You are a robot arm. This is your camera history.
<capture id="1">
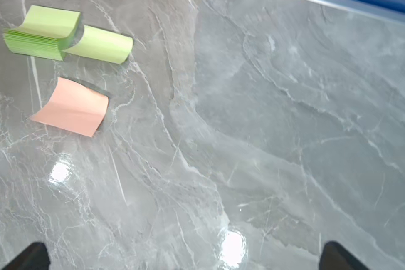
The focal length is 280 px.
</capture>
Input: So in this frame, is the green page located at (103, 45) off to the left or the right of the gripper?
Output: left
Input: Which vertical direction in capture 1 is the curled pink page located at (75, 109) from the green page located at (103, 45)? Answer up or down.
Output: down
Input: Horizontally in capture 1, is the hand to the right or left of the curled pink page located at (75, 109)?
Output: right
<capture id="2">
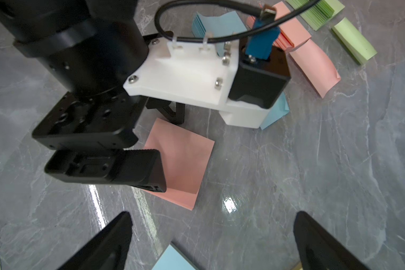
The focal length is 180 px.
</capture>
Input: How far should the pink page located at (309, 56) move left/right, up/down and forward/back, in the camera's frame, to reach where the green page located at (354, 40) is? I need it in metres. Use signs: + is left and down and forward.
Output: [-0.075, -0.027, 0.006]
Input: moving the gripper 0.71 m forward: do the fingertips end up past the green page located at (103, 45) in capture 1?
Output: Yes.
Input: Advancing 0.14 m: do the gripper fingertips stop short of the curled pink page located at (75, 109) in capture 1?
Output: Yes.
